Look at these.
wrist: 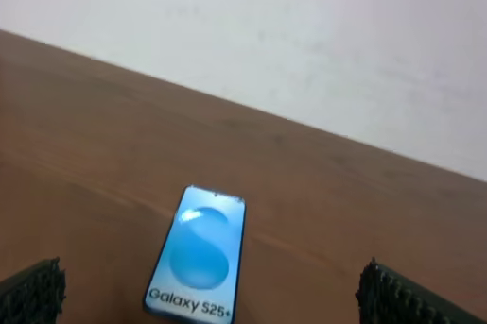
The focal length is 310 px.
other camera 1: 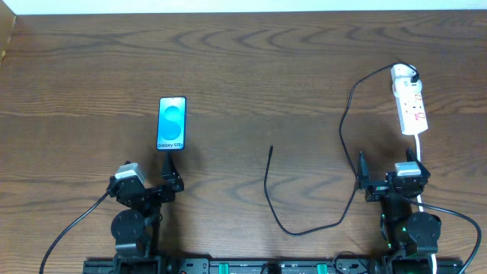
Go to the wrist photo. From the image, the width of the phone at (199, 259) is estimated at 7.3 centimeters.
